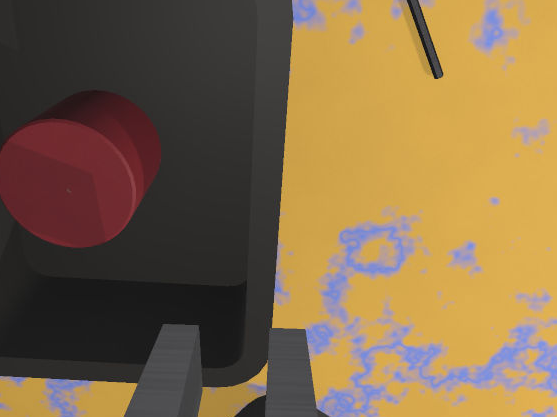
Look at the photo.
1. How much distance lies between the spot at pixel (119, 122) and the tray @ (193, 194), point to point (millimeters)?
~41 mm
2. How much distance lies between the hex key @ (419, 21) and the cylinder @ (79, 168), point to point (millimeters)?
~108 mm
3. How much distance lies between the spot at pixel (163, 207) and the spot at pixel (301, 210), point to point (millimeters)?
~49 mm
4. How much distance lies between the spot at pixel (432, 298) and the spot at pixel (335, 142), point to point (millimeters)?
~76 mm
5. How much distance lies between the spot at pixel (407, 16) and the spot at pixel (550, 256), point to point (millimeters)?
~106 mm
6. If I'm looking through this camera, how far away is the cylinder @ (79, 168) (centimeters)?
~13.7 cm
